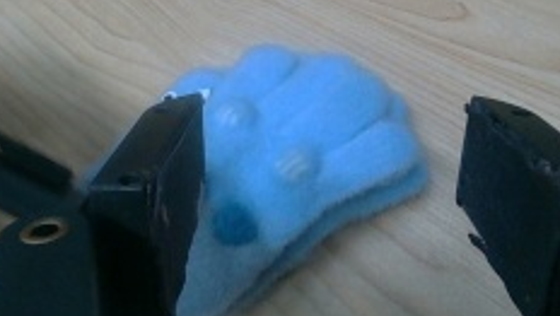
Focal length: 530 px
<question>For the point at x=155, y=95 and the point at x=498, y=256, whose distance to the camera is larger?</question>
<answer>point at x=155, y=95</answer>
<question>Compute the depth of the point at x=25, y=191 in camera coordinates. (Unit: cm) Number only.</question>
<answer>10.9</answer>
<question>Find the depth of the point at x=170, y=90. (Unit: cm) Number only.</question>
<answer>21.0</answer>
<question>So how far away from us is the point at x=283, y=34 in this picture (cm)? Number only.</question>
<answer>21.7</answer>
